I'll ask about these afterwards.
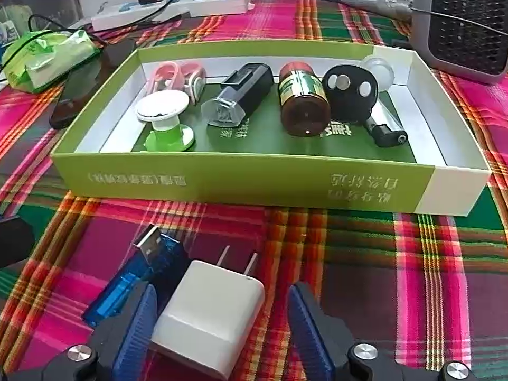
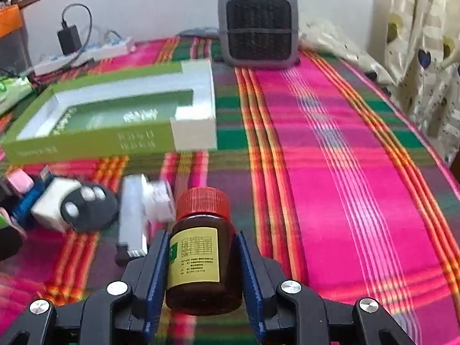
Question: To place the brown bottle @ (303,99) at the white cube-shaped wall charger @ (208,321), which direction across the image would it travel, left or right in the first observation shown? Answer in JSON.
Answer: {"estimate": "left"}

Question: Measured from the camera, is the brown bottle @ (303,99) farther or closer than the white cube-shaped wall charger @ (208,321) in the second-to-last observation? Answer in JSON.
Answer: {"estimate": "farther"}

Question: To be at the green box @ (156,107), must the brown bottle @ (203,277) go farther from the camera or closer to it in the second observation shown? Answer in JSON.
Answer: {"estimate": "farther"}

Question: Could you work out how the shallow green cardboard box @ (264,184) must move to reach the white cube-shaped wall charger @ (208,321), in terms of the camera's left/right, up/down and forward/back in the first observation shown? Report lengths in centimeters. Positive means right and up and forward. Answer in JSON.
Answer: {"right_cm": -2.5, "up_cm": -5.3, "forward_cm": -4.0}

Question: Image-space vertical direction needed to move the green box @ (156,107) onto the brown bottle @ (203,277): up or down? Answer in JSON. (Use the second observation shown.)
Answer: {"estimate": "down"}

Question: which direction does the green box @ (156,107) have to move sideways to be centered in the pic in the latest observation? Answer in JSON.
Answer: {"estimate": "right"}

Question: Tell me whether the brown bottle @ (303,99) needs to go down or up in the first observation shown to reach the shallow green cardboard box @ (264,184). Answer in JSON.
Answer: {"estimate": "down"}

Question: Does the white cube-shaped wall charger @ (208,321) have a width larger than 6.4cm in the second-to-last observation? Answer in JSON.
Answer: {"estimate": false}

